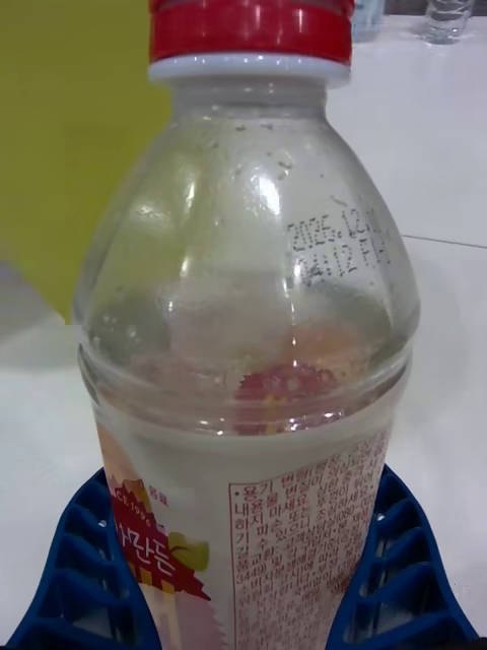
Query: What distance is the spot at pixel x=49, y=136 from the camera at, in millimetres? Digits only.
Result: 177
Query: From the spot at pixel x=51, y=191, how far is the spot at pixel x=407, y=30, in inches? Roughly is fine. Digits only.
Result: 28
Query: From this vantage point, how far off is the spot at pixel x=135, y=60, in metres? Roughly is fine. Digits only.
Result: 0.17
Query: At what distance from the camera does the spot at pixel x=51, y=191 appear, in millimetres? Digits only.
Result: 202
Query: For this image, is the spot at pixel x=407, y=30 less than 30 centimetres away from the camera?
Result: nope
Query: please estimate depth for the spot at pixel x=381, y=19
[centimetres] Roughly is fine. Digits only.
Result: 60
